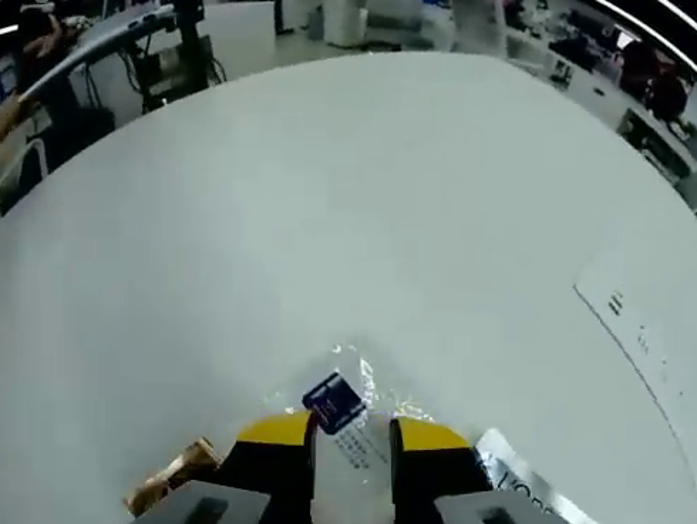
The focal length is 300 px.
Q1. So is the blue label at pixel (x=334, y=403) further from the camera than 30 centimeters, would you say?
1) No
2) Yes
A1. 1

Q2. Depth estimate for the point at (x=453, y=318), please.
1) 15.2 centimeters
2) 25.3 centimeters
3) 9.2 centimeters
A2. 1

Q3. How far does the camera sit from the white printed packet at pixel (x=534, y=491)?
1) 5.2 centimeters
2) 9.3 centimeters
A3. 2

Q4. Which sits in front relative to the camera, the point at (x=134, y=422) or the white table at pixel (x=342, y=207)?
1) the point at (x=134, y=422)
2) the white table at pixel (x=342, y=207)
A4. 1

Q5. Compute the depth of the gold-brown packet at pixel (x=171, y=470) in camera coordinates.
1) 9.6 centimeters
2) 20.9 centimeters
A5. 1

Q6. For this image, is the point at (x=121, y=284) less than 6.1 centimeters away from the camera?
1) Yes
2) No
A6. 2

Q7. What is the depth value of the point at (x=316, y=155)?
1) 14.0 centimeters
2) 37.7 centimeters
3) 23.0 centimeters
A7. 3

